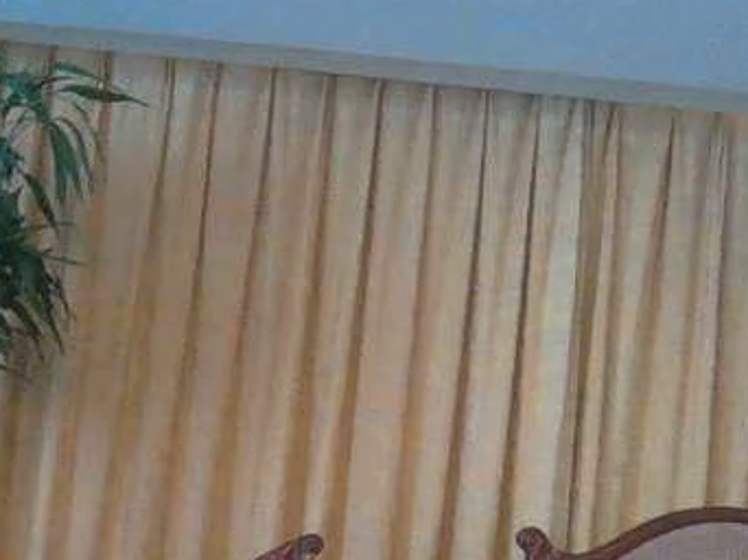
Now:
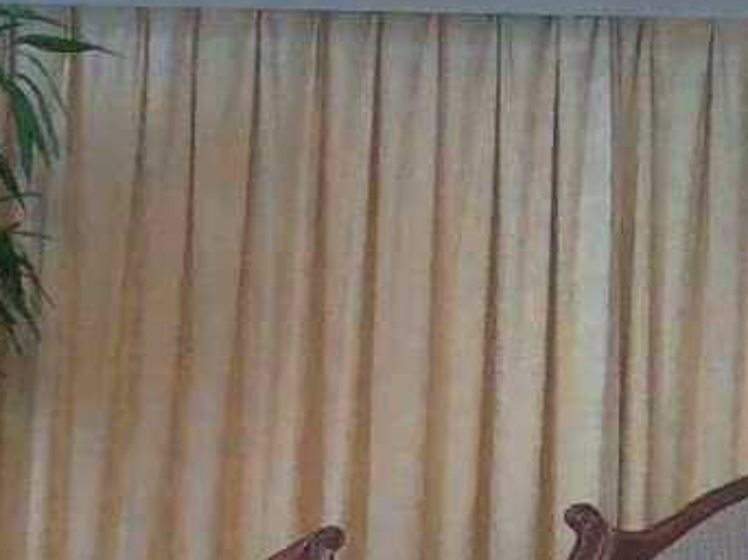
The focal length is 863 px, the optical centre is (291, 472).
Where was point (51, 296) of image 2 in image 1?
[74, 313]
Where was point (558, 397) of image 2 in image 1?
[520, 432]
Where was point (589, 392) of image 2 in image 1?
[547, 430]
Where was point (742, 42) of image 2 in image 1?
[700, 130]
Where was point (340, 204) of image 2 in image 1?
[336, 247]
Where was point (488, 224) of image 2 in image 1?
[467, 274]
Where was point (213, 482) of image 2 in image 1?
[206, 489]
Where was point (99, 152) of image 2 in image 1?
[122, 184]
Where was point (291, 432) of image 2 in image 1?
[280, 448]
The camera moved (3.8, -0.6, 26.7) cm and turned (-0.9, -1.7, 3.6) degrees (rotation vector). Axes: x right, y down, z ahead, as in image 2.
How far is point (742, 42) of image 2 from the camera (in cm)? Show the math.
In image 1: (700, 130)
Lens distortion: small
With the camera's turn undone = (700, 130) rotated by (0.9, 1.7, -3.6) degrees = (711, 83)
Disparity in y = 83 − 42 = 41 px
Pixels from centre = 83 − 472 = -389 px
Depth = (focal length × move down − pixels from centre × move ahead) ÷ disparity = (863 × (-0.6) − (-389) × 26.7) ÷ 41 = (-517.8 − (-10386.3)) ÷ 41 = 9868.5 ÷ 41 = 240.7 cm
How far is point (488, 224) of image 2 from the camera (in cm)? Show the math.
In image 1: (467, 274)
Lens distortion: small
With the camera's turn undone = (467, 274) rotated by (0.9, 1.7, -3.6) degrees = (481, 247)
Disparity in y = 247 − 224 = 23 px
Pixels from centre = 247 − 472 = -225 px
Depth = (focal length × move down − pixels from centre × move ahead) ÷ disparity = (863 × (-0.6) − (-225) × 26.7) ÷ 23 = (-517.8 − (-6007.5)) ÷ 23 = 5489.7 ÷ 23 = 238.7 cm
